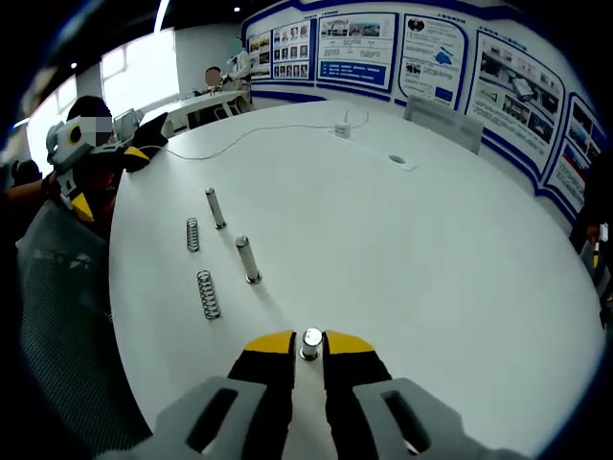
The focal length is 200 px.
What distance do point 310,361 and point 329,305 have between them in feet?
0.188

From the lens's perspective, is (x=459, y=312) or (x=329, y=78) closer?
(x=459, y=312)

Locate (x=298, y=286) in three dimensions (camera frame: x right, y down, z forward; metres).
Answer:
(-0.012, 0.049, 0.197)

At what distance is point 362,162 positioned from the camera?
394 millimetres

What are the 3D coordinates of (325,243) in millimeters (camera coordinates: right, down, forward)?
(17, 9, 236)

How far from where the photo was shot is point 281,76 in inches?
108.19

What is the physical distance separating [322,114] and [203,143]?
472 mm

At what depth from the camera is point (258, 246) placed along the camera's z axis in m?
0.229

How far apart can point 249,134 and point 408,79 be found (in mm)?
2059

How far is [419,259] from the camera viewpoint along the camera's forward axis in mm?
224

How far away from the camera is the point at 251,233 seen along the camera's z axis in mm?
243

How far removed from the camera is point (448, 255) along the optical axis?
9.04 inches

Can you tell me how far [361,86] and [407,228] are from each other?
252.0 centimetres

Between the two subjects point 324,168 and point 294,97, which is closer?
point 324,168

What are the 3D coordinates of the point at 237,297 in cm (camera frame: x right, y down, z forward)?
(-7.2, 6.0, 18.4)

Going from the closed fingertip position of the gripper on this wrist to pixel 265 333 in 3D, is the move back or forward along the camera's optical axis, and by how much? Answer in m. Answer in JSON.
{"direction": "forward", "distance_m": 0.036}

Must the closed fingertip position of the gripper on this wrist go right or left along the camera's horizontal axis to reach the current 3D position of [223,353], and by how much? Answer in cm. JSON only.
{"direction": "left", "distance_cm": 8.0}

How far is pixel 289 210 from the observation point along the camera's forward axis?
0.903ft

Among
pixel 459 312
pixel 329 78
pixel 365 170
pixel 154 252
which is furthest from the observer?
pixel 329 78

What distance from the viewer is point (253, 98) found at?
12.225 feet

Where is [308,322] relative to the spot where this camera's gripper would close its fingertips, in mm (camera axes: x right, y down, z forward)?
(-6, 16, 45)

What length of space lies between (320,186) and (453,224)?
23.4 cm

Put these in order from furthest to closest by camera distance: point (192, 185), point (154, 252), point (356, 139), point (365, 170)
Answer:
point (356, 139) > point (365, 170) > point (192, 185) > point (154, 252)

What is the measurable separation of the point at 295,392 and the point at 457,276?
0.747ft

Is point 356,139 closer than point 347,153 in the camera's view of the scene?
No

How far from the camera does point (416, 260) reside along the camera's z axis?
0.223m

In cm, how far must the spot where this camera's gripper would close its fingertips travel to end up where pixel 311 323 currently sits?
4.8
